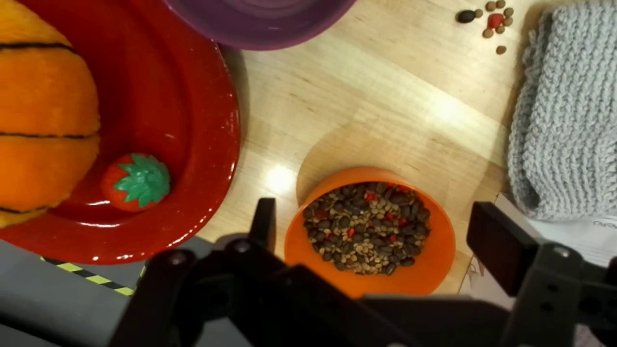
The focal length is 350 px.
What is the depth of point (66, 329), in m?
1.771
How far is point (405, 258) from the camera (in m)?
0.285
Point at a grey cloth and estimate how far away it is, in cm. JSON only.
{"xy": [569, 111], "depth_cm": 23.0}
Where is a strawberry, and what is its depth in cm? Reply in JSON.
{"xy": [140, 182], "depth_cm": 24.9}
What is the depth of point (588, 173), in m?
0.244
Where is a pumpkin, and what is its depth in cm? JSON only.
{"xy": [44, 111], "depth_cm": 18.9}
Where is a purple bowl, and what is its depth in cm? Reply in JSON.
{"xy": [265, 41], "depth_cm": 18.8}
